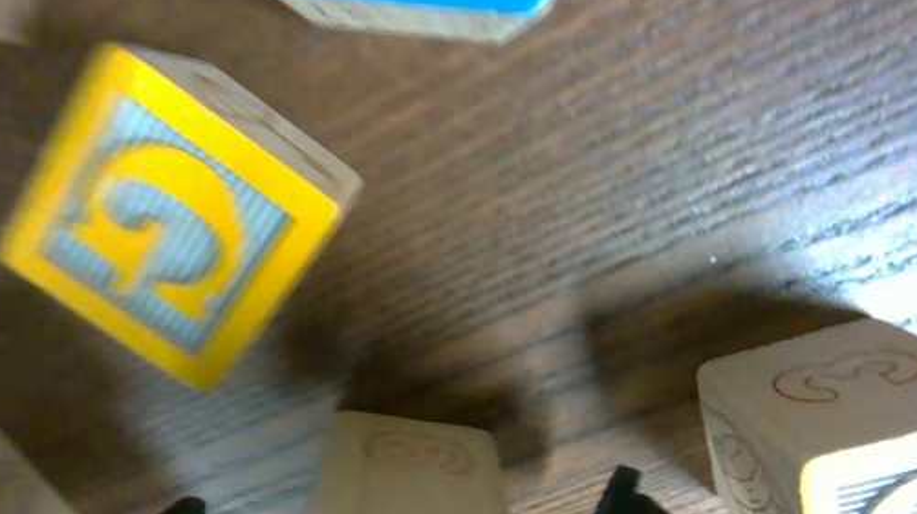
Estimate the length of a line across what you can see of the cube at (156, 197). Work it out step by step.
True size: about 3.1 cm
Endpoints: (55, 130), (289, 286)
Size in the image = sqrt((289 - 55)^2 + (286 - 130)^2) = 281 px
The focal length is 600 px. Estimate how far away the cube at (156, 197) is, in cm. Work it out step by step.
Distance from the camera = focal length * true size / size in the image = 600 * 3.1 / 281 = 6.6 cm
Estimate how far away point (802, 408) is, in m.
0.083
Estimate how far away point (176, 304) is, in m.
0.071
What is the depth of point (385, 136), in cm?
9.2
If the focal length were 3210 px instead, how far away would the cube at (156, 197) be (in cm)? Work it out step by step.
Distance from the camera = focal length * true size / size in the image = 3210 * 3.1 / 281 = 35.4 cm
